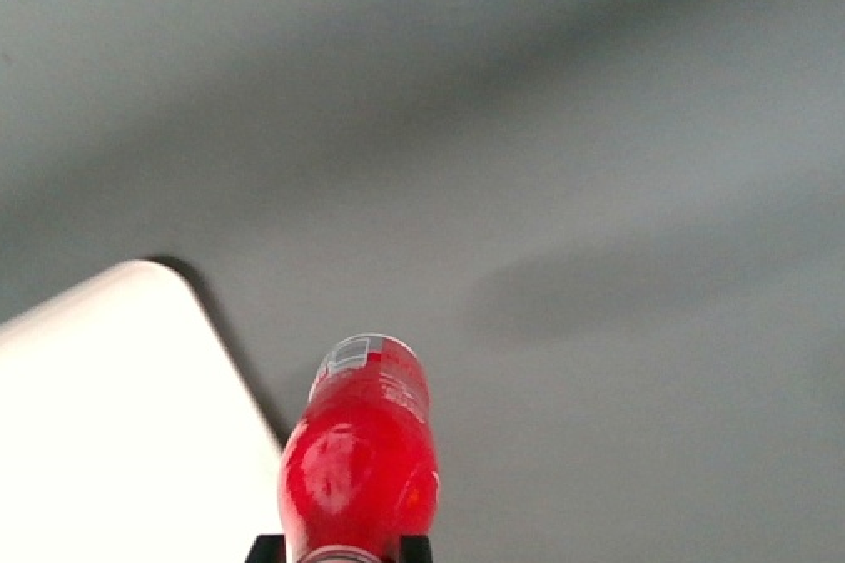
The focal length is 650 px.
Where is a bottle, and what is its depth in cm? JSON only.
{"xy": [359, 480], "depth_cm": 16.6}
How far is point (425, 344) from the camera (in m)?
0.424
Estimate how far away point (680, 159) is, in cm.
37.9
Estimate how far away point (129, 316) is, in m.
0.435
